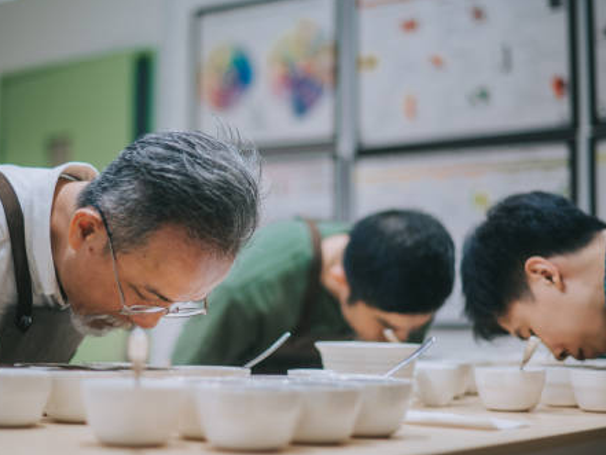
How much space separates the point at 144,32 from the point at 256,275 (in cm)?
193

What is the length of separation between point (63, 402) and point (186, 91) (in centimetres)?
268

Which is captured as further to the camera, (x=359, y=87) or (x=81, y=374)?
(x=359, y=87)

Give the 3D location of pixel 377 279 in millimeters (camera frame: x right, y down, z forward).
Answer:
(186, 131, 2019)

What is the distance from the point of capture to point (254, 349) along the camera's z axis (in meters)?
2.26

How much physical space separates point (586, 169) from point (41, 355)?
6.45ft

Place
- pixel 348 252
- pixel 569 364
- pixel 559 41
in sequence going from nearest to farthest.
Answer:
1. pixel 569 364
2. pixel 348 252
3. pixel 559 41

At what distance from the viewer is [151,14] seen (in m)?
3.69

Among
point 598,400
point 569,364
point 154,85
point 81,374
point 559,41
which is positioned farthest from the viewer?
point 154,85

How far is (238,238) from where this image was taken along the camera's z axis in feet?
4.32

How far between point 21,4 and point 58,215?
3.17 meters

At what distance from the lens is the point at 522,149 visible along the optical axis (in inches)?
111

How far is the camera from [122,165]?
50.8 inches

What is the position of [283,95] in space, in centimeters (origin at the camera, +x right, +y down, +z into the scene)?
(-8, -54, 331)

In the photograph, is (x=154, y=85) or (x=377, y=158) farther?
(x=154, y=85)

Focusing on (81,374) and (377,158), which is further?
(377,158)

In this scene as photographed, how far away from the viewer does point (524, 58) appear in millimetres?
2834

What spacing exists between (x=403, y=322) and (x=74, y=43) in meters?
2.58

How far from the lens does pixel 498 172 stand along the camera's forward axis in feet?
9.40

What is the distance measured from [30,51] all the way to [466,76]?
232 centimetres

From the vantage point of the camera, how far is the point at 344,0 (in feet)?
10.5

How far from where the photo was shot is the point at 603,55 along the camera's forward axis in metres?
2.71

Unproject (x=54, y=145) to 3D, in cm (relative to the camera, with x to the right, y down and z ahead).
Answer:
(-122, -40, 389)
